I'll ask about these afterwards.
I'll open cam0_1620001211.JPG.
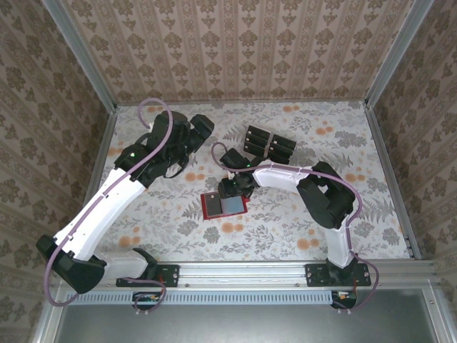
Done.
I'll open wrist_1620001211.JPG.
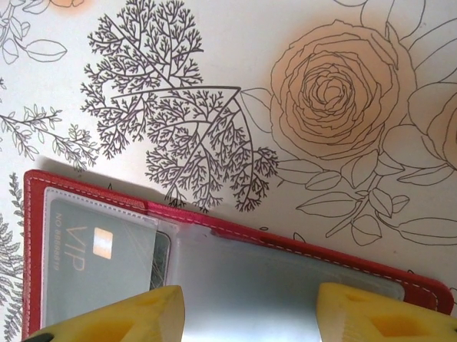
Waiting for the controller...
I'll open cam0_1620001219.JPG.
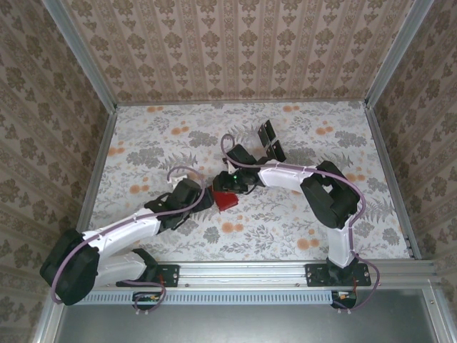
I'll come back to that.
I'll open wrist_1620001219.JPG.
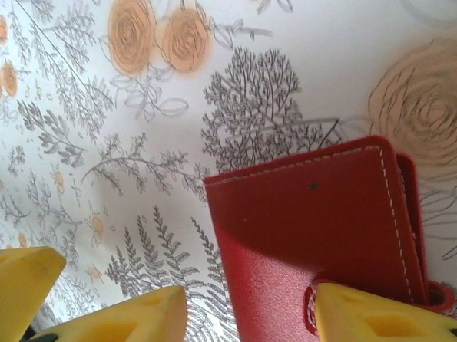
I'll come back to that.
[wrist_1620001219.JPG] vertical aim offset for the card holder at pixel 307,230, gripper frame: up by 2 centimetres
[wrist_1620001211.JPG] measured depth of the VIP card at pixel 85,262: 12 centimetres
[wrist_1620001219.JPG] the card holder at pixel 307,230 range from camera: 9 centimetres
